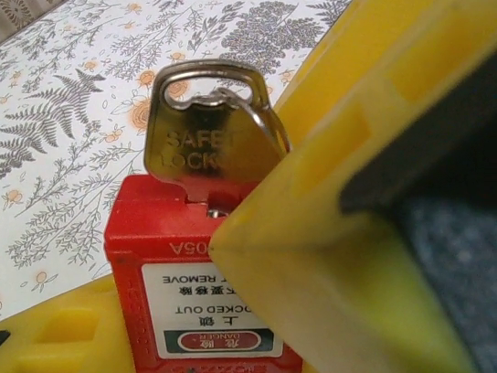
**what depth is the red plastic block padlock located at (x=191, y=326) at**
about 6.9 centimeters

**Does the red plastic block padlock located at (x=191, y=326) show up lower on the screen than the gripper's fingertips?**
yes

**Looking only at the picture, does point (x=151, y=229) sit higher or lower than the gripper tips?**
higher

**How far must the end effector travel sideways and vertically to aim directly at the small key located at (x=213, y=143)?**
0.1 centimeters to the left, 4.8 centimeters up

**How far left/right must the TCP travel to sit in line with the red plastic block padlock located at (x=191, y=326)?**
0.5 centimeters to the left

